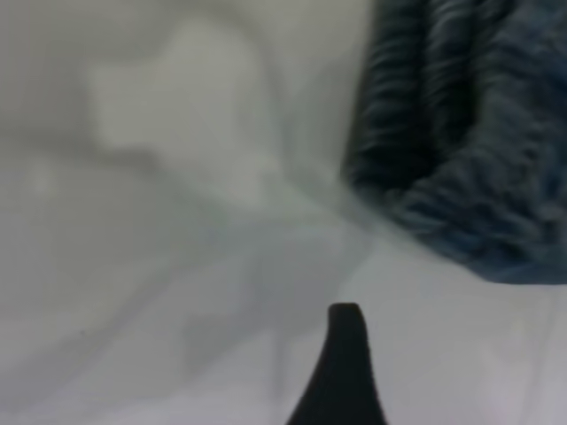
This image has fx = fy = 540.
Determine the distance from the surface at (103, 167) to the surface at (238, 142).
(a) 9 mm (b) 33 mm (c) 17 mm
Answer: b
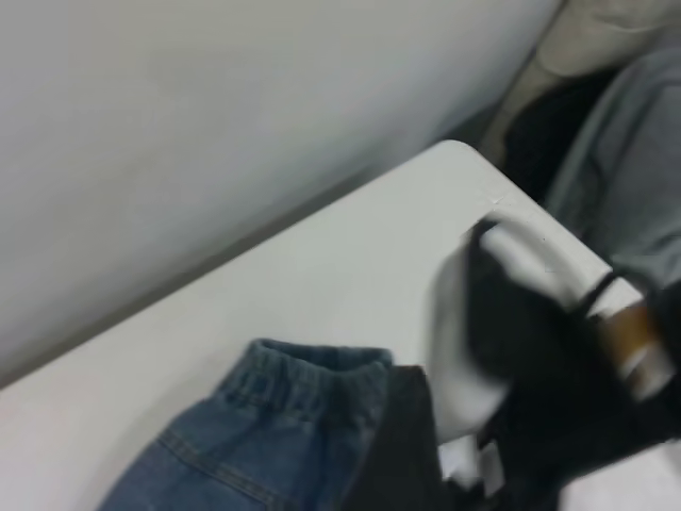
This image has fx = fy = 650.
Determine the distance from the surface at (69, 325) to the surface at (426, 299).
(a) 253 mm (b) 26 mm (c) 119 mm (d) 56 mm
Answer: a
